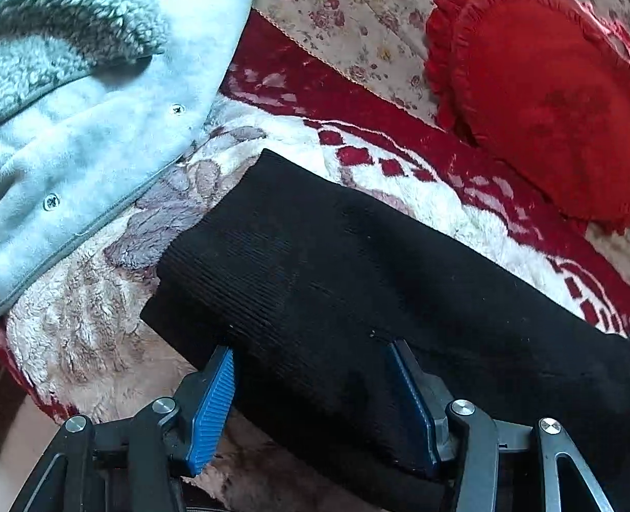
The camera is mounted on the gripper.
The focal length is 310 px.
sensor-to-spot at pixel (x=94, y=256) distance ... 16.7 centimetres.
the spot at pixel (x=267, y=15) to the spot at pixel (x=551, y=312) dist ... 46.8 centimetres.
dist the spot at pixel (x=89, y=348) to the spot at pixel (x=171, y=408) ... 11.7 centimetres.
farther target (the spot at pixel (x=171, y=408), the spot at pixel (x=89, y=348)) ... The spot at pixel (x=89, y=348).
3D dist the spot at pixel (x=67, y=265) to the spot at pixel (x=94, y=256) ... 2.3 centimetres.
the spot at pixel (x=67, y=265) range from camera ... 16.1 centimetres.
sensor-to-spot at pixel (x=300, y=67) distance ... 31.8 centimetres.
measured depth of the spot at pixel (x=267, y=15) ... 34.4 centimetres.
